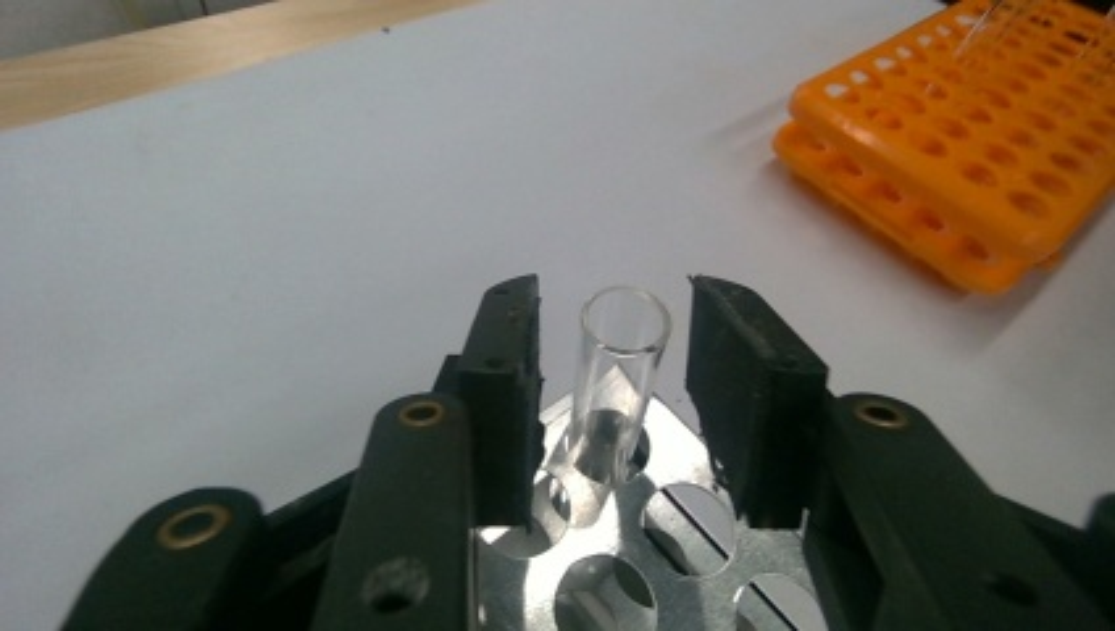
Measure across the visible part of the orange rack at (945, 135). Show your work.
Real size ≈ 12.5 cm
Opposite edges: (876, 45), (1100, 201)
Size in the image = √((1100 − 876)² + (201 − 45)²) = 273 px
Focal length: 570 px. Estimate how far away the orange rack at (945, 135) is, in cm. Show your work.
Distance = focal length × real size / size in the image = 570 × 12.5 / 273 = 26.1 cm
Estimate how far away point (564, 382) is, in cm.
21.6
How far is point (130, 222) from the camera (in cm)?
24.0
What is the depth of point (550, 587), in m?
0.105
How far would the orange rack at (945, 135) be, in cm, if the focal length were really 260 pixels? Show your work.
Distance = focal length × real size / size in the image = 260 × 12.5 / 273 = 11.9 cm
